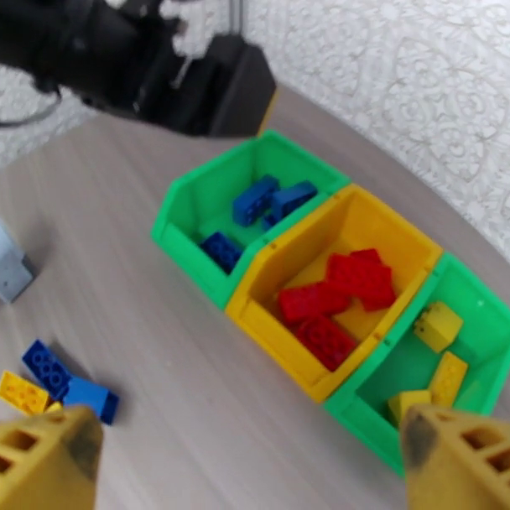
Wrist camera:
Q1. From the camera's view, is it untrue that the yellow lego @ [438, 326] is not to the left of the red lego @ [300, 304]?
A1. No

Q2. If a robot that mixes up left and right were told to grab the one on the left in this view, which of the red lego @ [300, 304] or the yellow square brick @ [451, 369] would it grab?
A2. The yellow square brick

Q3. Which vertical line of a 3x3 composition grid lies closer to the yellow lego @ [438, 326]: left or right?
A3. Right

